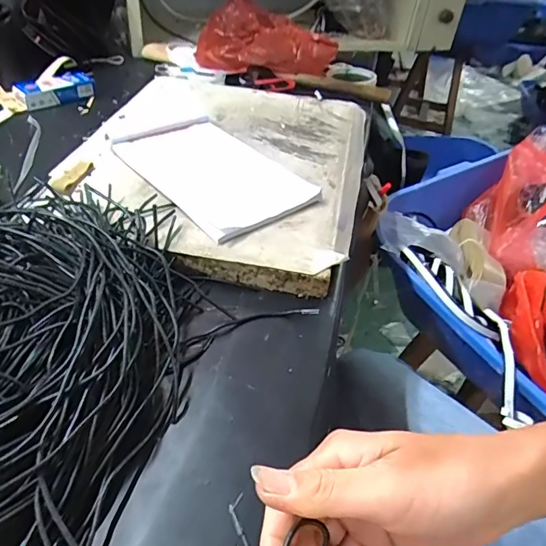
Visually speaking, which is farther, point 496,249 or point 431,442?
point 496,249

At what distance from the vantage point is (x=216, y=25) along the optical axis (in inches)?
35.89

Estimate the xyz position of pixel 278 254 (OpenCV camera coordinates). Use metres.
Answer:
(0.005, -0.016, 0.404)

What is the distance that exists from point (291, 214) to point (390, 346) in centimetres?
93.8

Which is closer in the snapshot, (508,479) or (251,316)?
(508,479)

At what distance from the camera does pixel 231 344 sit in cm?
35.7

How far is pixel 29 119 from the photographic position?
61.4 cm

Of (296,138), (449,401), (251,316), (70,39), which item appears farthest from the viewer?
(70,39)

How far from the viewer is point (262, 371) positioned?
0.340 meters

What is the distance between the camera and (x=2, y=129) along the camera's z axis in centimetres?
60.4

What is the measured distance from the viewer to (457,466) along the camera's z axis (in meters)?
0.195

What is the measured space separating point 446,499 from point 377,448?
0.034 meters

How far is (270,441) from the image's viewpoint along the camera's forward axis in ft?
0.975

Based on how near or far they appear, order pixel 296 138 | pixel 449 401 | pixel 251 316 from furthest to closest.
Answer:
pixel 296 138, pixel 449 401, pixel 251 316

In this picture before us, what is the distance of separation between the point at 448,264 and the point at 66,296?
505 mm

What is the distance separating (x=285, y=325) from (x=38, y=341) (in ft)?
0.581

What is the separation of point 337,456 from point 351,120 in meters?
0.519

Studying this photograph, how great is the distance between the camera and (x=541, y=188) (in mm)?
787

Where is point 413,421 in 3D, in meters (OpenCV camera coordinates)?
(0.138, 0.146, 0.460)

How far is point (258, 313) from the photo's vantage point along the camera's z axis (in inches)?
15.01

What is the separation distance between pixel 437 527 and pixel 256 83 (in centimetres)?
68.9

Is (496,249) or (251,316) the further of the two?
(496,249)

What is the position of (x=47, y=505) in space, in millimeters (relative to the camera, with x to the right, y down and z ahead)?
(-114, 117, 231)
